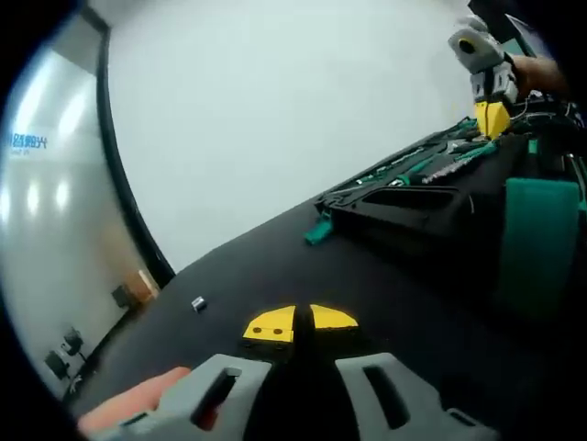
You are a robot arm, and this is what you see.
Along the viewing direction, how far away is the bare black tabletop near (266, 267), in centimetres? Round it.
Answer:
Approximately 24 centimetres.
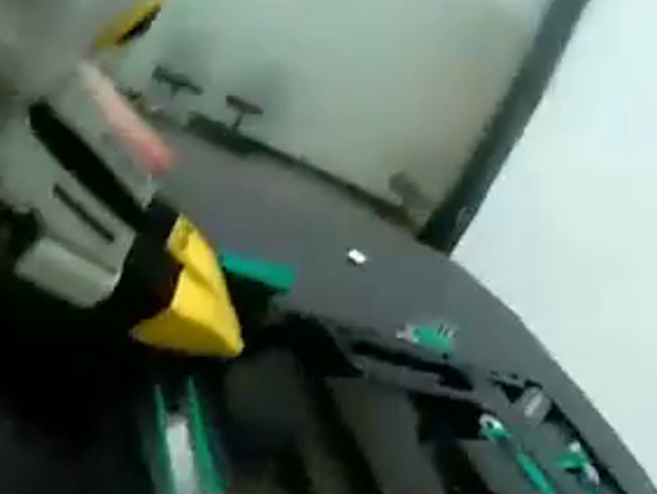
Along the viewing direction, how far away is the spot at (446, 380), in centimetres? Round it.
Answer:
Approximately 31 centimetres.
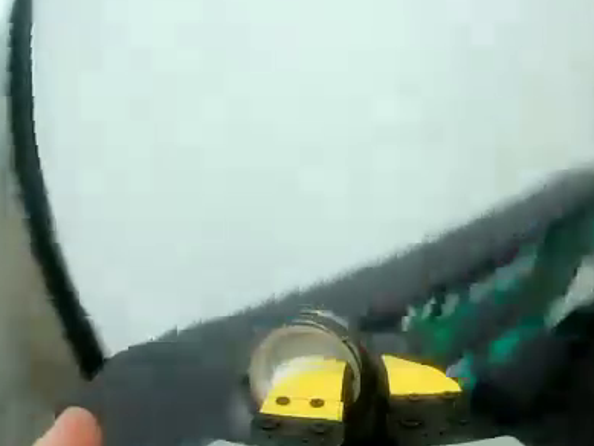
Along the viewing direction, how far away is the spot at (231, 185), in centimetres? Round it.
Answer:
Approximately 56 centimetres.
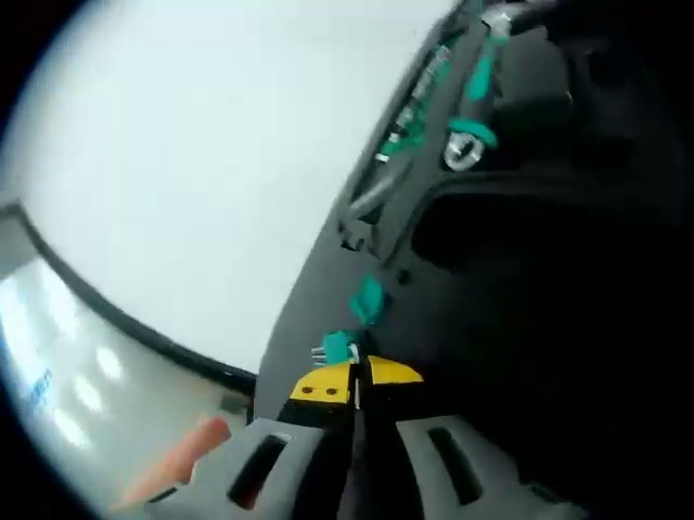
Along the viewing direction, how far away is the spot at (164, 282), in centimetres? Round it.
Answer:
Approximately 39 centimetres.
